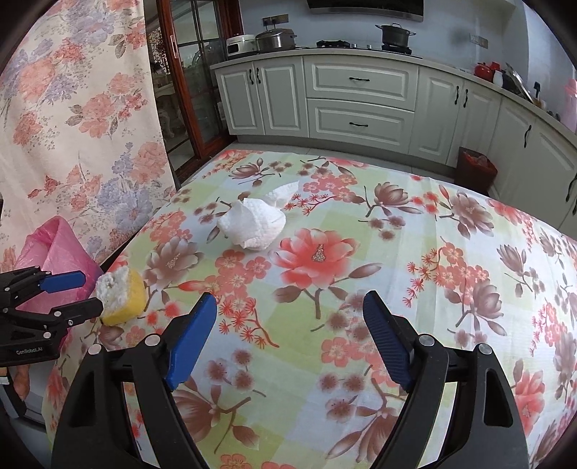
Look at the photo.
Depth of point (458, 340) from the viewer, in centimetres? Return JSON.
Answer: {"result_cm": 13.4}
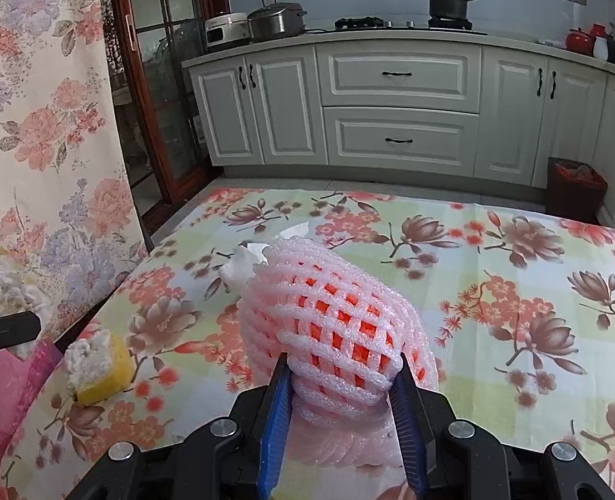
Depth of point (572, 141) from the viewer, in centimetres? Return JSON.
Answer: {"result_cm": 114.6}
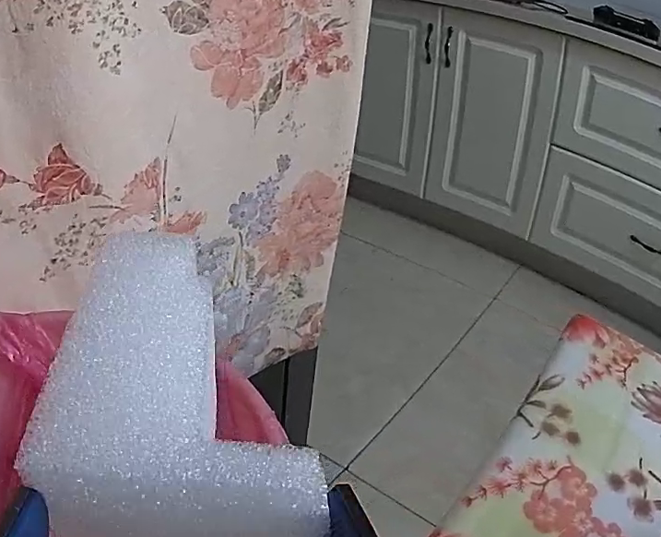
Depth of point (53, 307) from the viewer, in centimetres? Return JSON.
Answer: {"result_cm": 37.1}
